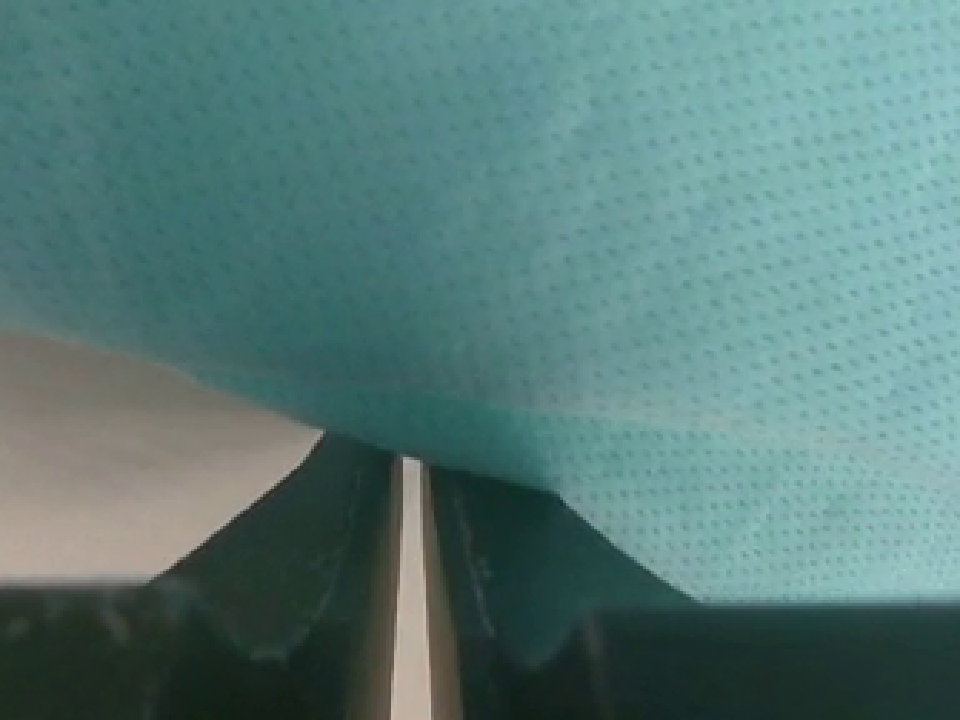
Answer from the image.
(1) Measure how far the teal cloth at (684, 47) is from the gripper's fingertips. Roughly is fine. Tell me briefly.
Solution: Something like 0.06 m.
